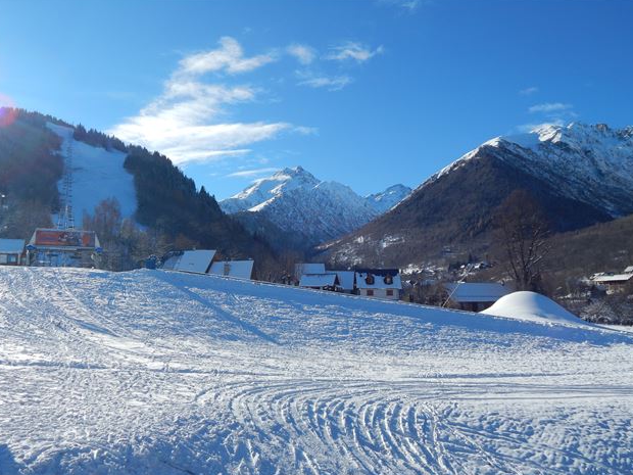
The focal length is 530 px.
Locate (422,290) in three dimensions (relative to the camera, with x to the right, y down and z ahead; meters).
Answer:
(13.48, 6.79, 67.68)

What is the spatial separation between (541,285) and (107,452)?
42.9 metres

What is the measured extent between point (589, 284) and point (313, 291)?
60.5 meters

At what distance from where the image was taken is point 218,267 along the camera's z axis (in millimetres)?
62420

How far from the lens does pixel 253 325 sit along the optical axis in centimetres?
2286

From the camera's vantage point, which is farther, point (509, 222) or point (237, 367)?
point (509, 222)

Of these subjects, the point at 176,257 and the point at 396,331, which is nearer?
the point at 396,331

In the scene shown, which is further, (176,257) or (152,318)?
(176,257)

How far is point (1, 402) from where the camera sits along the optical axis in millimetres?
9422

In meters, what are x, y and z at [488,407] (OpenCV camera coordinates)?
(3.88, 3.82, 11.96)

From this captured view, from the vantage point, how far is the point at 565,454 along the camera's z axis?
10.1 meters

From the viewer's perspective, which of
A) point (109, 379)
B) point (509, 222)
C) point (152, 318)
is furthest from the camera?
point (509, 222)

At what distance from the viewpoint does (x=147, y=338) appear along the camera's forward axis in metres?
19.3

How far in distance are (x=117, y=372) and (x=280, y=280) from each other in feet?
198

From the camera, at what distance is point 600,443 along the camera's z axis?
35.1ft

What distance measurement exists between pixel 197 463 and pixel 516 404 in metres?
7.68

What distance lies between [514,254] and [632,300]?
56.0 ft

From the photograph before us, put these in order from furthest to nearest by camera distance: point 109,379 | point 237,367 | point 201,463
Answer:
point 237,367, point 109,379, point 201,463

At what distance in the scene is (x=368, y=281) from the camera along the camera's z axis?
68.9 m

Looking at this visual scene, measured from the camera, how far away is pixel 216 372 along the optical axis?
1393 cm

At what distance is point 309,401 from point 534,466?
4490mm

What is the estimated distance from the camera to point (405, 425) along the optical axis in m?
10.4

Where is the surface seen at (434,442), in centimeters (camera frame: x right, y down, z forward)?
(218, 379, 981)
